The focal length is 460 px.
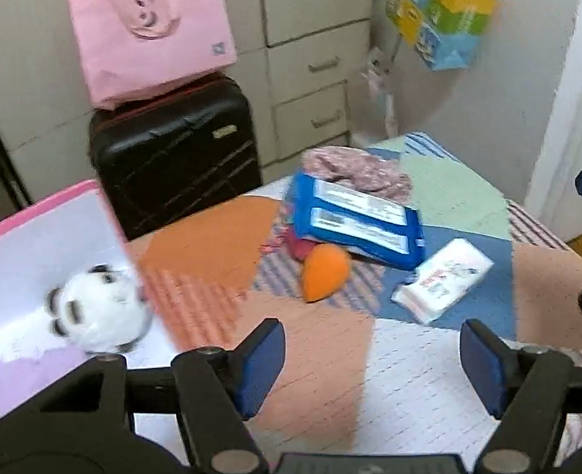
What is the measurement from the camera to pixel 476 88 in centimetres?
96.1

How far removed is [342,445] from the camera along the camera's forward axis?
0.308m

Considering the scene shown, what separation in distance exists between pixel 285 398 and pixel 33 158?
910 mm

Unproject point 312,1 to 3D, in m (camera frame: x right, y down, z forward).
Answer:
(0.037, -0.605, 1.086)

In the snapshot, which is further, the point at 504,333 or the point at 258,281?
the point at 258,281

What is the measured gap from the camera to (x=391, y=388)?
335 mm

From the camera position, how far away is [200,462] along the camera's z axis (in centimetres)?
6.6

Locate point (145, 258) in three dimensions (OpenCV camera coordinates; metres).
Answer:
(-0.146, 0.022, 0.448)

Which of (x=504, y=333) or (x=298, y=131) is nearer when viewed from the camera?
(x=504, y=333)

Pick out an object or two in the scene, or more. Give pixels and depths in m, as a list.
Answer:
- orange soft toy (324,272): 0.385 m
- blue wipes pack (357,219): 0.411 m
- table (425,396): 0.326 m
- pink bag (153,30): 0.819 m
- pink patterned cloth (357,170): 0.459 m
- white tissue pack (443,279): 0.373 m

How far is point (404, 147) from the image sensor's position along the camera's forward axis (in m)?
0.544

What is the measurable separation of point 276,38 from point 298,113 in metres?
0.257

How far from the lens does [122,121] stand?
34.47 inches

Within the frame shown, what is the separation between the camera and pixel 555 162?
0.903 meters

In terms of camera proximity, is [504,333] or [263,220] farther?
[263,220]

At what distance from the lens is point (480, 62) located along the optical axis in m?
0.913

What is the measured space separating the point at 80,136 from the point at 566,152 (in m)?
1.117

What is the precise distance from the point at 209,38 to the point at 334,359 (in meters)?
0.736
